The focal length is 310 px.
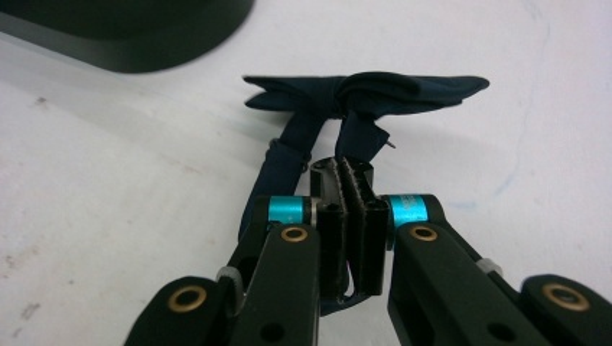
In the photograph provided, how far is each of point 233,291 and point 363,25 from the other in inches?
8.63

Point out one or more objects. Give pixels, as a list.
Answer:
- dark blue bow tie (368,92)

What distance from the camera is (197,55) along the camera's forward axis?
21.9 cm

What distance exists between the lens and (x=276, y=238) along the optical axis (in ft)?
0.23

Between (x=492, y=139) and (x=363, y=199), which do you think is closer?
(x=363, y=199)

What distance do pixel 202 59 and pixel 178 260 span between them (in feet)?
0.46

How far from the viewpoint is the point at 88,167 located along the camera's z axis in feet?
0.61

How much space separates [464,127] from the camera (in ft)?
0.59

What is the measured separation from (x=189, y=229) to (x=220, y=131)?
0.06 m

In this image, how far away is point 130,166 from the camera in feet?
0.60

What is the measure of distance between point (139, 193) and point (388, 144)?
14.3 centimetres

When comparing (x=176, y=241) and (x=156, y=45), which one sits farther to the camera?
(x=156, y=45)

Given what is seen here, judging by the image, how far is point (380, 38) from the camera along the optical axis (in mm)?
219

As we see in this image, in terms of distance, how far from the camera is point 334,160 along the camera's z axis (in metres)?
0.12

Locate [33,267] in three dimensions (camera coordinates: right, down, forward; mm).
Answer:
(-139, 48, 159)

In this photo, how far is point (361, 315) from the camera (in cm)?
13.8

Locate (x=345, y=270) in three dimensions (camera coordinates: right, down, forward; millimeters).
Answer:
(11, 26, 86)
